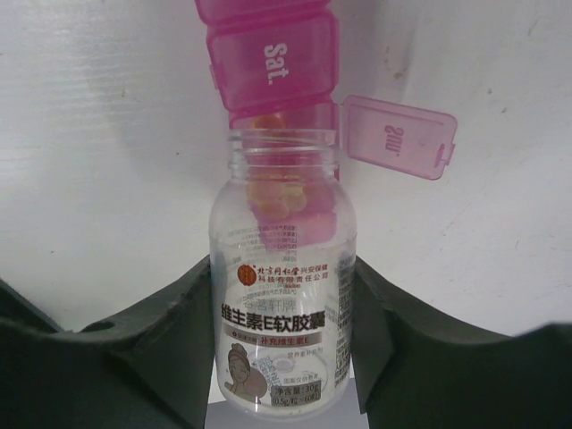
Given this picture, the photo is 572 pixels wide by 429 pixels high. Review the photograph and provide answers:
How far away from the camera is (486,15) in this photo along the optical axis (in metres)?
0.129

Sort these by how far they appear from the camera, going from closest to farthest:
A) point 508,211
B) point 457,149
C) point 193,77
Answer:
point 193,77
point 457,149
point 508,211

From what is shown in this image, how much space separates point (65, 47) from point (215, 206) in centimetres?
7.3

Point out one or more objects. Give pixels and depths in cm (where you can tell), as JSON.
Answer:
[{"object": "pink pill organizer", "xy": [268, 49], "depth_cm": 10.2}, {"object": "clear uncapped vial", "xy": [281, 331]}]

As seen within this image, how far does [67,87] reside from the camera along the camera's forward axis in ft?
0.409

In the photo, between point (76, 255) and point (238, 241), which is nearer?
point (238, 241)

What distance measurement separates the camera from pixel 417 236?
0.769 feet

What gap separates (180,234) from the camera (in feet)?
0.640

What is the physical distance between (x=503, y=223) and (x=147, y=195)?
0.230 m

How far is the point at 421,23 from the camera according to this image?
12.7cm

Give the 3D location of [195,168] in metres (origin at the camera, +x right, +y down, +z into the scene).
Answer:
(-0.043, -0.023, 0.162)

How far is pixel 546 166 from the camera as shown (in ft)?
0.657

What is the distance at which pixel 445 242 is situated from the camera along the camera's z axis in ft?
0.807

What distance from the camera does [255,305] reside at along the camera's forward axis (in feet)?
0.344

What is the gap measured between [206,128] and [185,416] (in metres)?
0.106

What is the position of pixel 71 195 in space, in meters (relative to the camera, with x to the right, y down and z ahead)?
(-0.101, -0.010, 0.162)

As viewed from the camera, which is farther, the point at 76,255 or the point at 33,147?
the point at 76,255

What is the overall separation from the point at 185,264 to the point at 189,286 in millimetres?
122
